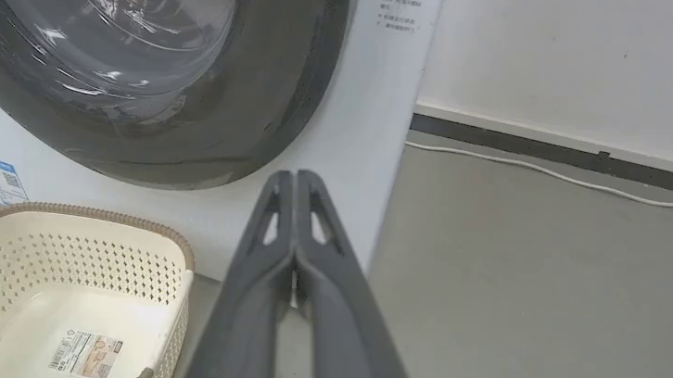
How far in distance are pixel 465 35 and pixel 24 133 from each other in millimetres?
761

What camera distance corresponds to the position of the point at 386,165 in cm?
43.4

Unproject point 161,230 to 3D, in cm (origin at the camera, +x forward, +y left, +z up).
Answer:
(55.6, 22.2, -5.3)

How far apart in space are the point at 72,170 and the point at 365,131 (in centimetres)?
41.7

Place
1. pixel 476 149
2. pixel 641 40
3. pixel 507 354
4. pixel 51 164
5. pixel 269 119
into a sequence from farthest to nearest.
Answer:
pixel 476 149
pixel 641 40
pixel 507 354
pixel 51 164
pixel 269 119

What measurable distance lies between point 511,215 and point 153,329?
64.8 cm

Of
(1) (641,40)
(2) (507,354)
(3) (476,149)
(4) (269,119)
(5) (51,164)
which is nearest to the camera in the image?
(4) (269,119)

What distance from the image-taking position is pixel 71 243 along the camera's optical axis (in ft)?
1.923

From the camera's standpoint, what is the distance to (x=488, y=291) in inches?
29.43

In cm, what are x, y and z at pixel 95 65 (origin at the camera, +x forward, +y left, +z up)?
(47.1, 27.1, 13.9)

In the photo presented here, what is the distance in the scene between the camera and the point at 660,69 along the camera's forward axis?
2.703ft

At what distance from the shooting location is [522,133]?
0.958 meters

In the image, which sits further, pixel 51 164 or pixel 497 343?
pixel 497 343

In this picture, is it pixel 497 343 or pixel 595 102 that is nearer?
pixel 497 343

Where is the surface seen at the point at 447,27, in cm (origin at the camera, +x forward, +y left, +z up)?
(86.5, -20.8, 30.7)

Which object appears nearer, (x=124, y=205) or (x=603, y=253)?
(x=124, y=205)

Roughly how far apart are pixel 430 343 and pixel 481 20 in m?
0.569

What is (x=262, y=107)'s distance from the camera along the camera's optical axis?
0.362m

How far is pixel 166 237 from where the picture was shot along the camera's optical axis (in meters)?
0.555

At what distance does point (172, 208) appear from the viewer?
0.567 meters

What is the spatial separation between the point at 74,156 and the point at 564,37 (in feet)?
2.671

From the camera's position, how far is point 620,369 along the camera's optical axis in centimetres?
67.6

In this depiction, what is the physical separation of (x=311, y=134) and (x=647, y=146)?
0.786 meters
